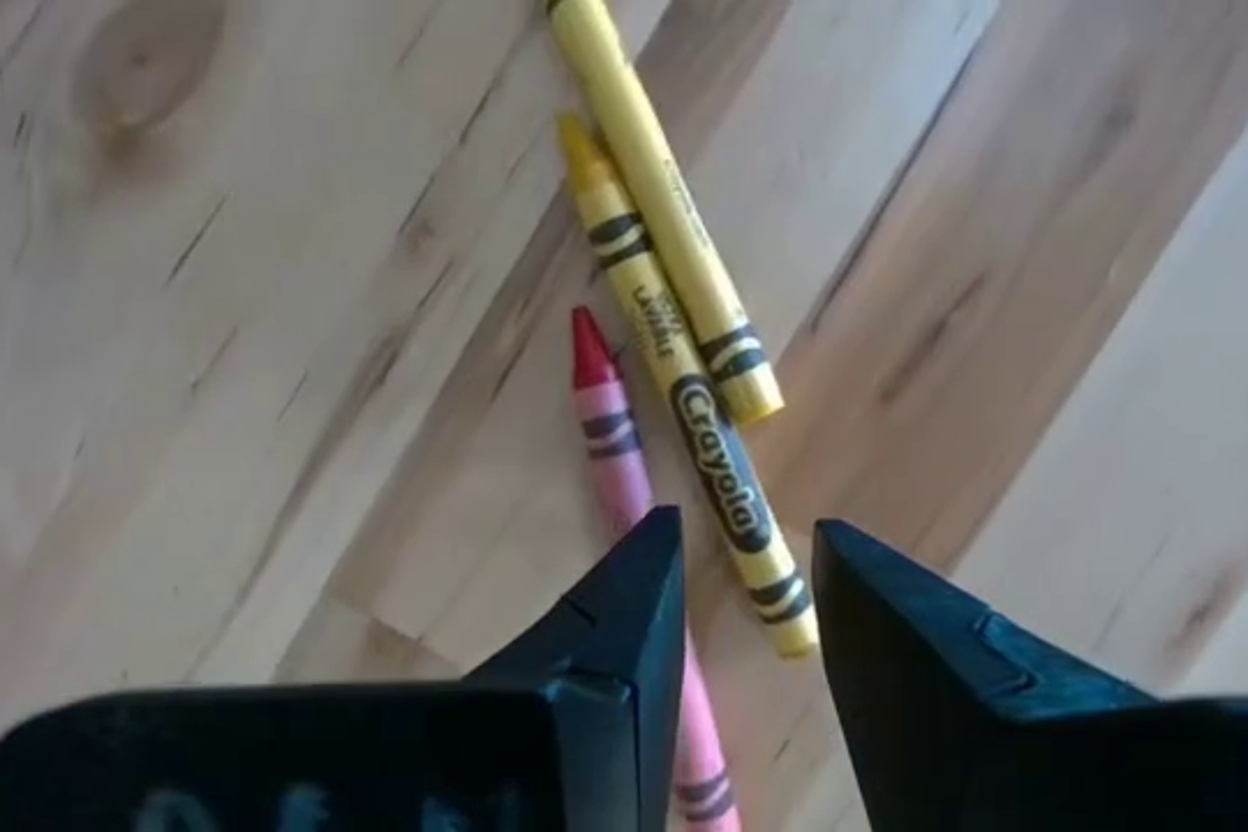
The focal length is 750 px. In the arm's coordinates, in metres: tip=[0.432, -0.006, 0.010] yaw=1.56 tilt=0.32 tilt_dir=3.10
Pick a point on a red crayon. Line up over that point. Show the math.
Red crayon: at (615, 440)
Going straight down, the gripper lands at: (761, 532)
Error right in the image: about -0.023 m
Error up in the image: about 0.015 m
Image right, in the arm's axes = (cos(yaw), sin(yaw)) = (cos(1.56), sin(1.56)) = (0.011, 1.000)
Image up, in the arm's axes = (-sin(yaw), cos(yaw)) = (-1.000, 0.011)
Move = error right * image right + error up * image up = -0.023 * (0.011, 1.000) + 0.015 * (-1.000, 0.011) = (-0.015, -0.023) m
New position = tip + move = (0.432, -0.006) + (-0.015, -0.023) = (0.417, -0.029) m
Distance to move = sqrt((-0.015)^2 + (-0.023)^2) = 0.027 m
Lined up already (within 0.02 m)? 0.027 >= 0.02, so no
